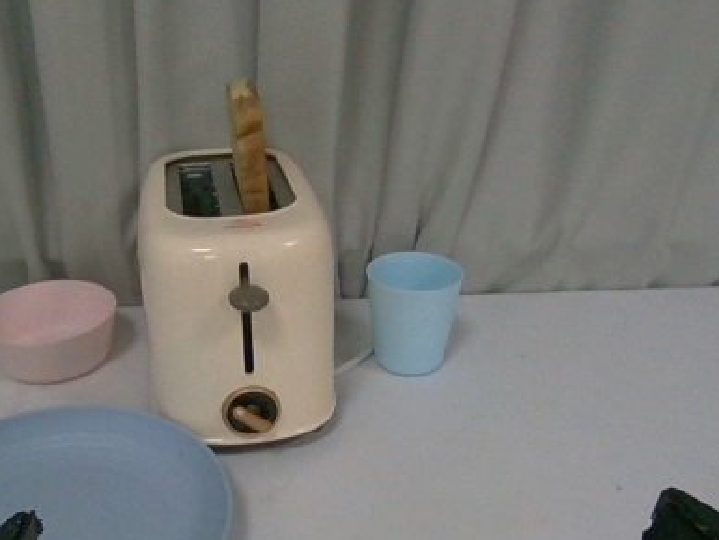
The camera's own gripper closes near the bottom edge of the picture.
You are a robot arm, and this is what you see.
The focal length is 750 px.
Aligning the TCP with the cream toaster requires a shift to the left.
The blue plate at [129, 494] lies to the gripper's left.
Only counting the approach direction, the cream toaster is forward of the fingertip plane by three hundred forty-eight millimetres.
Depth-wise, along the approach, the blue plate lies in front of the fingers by three hundred two millimetres.
